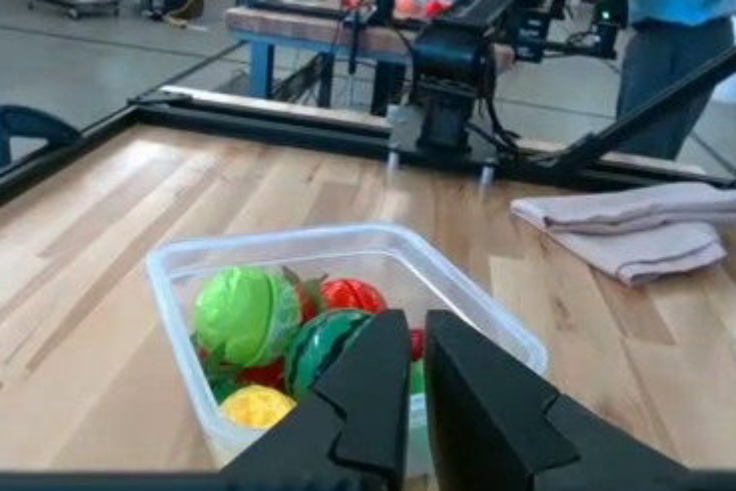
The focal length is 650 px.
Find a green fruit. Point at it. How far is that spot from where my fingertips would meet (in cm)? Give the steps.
Where the fingertips would meet: at (427, 345), depth ≈ 11.0 cm
Green fruit: at (326, 336), depth ≈ 31.2 cm
Forward = object depth − fingertip depth = 31.2 − 11.0 = 20.2 cm
Right of the fingertips ≈ -3.0 cm
Down from the fingertips ≈ 3.1 cm
Distance = √(forward² + right² + down²) = √(20.2² + (-3.0)² + 3.1²) = 20.7 cm
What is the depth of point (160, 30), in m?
5.355
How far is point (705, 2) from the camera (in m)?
1.602
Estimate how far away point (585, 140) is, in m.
0.732
